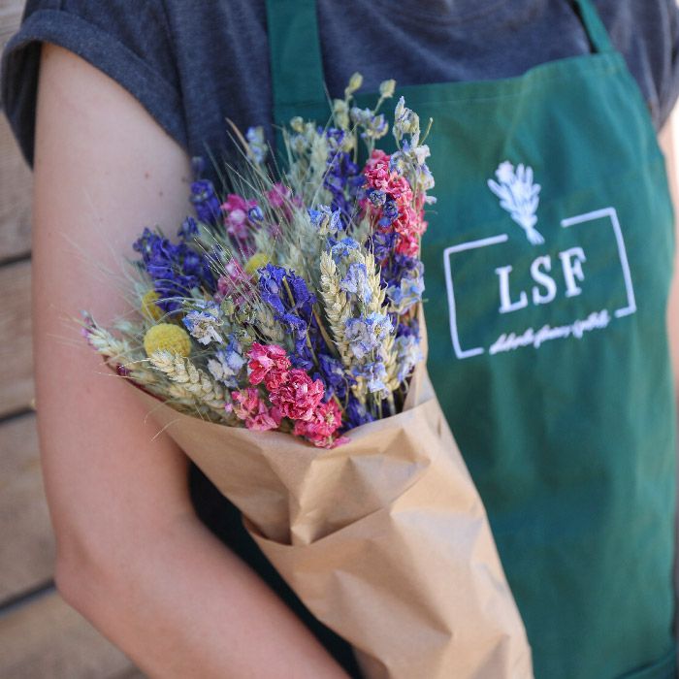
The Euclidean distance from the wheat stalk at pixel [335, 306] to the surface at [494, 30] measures 44.5 cm.
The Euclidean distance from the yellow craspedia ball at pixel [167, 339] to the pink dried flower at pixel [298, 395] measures 8.7 cm.
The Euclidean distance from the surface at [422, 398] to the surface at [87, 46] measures 34.1 cm.
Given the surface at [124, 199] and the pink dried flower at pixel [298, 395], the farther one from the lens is the surface at [124, 199].
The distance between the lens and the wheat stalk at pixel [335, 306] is 69.3 cm.
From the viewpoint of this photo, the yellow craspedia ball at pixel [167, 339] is 71.9 cm away.
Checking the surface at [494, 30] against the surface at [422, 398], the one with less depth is the surface at [422, 398].
